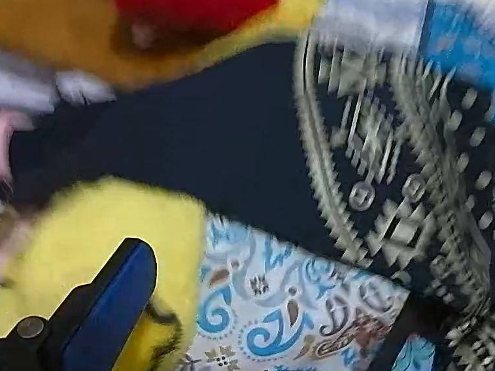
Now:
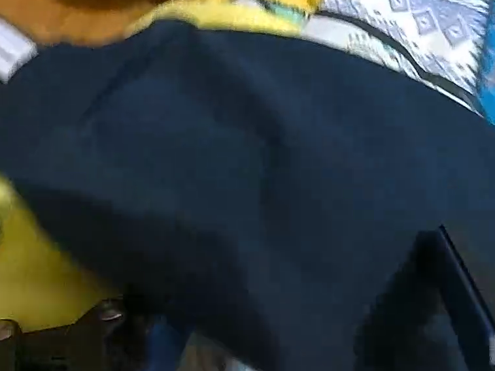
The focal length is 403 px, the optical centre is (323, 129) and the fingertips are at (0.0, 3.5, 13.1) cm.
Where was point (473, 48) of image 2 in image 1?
[416, 36]
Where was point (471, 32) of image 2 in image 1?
[415, 26]
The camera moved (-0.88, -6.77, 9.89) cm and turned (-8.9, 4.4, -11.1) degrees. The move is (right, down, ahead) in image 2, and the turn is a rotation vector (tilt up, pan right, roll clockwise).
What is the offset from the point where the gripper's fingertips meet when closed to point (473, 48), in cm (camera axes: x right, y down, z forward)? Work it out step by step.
In image 1: (416, 36)
Lens distortion: large, but it mostly cancels out here
With the camera's turn undone = (416, 36) rotated by (8.9, -4.4, 11.1) degrees = (410, -13)
Parallax in x = 410 - 473 = -63 px
Pixels from centre = 410 - 323 = 87 px
Depth = (focal length * move right - pixels from centre * move ahead) / parallax = (403 * (-0.88) - 87 * 9.89) / (-63) = (-354.64 - 860.43) / (-63) = -1215.07 / (-63) = 19.3 cm
Right of the camera ~ 7.7 cm
Down from the camera ~ -4.2 cm
From the fingertips = (right, down, depth) - fingertips = (7.7, -4.2, 19.3) - (0.0, 3.5, 13.1) = (7.7, -7.7, 6.2) cm
Between the fingers? no
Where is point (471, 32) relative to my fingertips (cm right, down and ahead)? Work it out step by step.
In image 1: (415, 26)
Lens distortion: large, but it mostly cancels out here
With the camera's turn undone = (415, 26) rotated by (8.9, -4.4, 11.1) degrees = (412, -23)
Parallax in x = 412 - 471 = -59 px
Pixels from centre = 412 - 323 = 89 px
Depth = (focal length * move right - pixels from centre * move ahead) / parallax = (403 * (-0.88) - 89 * 9.89) / (-59) = (-354.64 - 880.21) / (-59) = -1234.85 / (-59) = 20.9 cm
Right of the camera ~ 8.3 cm
Down from the camera ~ -5.4 cm
From the fingertips = (right, down, depth) - fingertips = (8.3, -5.4, 20.9) - (0.0, 3.5, 13.1) = (8.3, -8.9, 7.8) cm
Between the fingers? no
